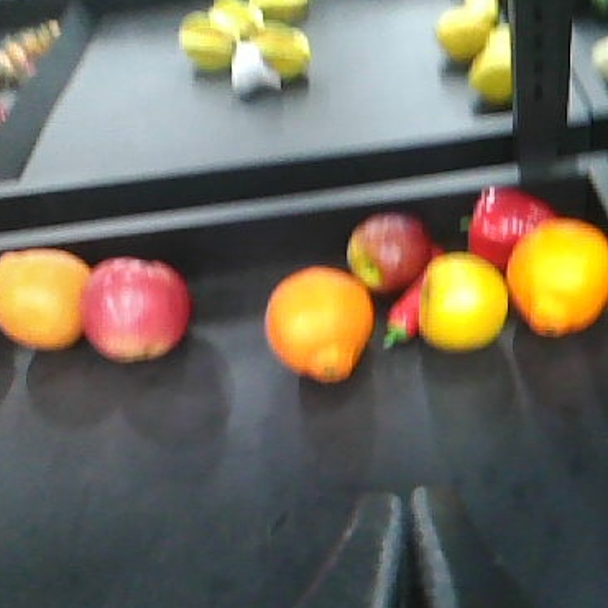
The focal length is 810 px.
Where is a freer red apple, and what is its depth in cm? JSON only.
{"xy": [135, 308], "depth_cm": 71.0}
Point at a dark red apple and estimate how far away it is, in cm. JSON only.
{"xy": [388, 252], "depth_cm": 75.0}
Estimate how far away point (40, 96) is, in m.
1.172
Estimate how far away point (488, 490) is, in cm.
61.1
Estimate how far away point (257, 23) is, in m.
1.244
